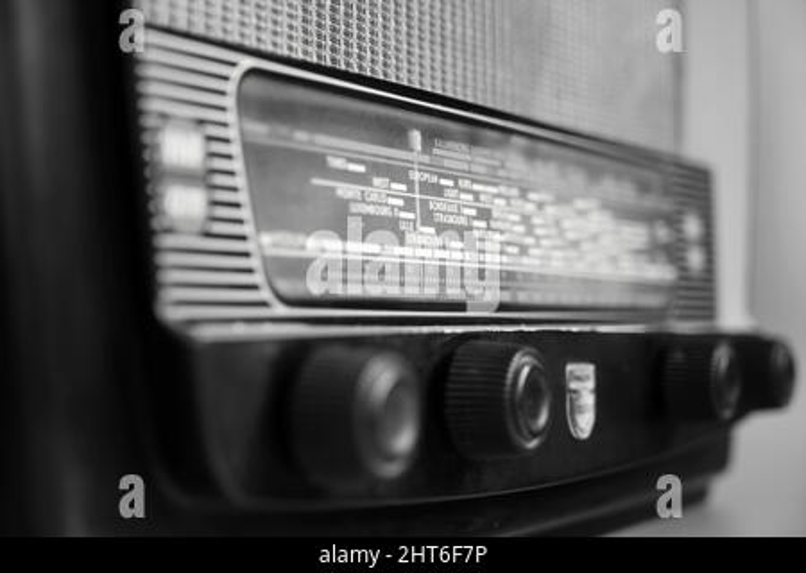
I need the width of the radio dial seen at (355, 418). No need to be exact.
approximately 0.04m
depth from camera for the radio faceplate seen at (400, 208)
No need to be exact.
approximately 0.47m
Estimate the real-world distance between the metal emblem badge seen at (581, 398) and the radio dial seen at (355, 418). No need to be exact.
approximately 0.13m
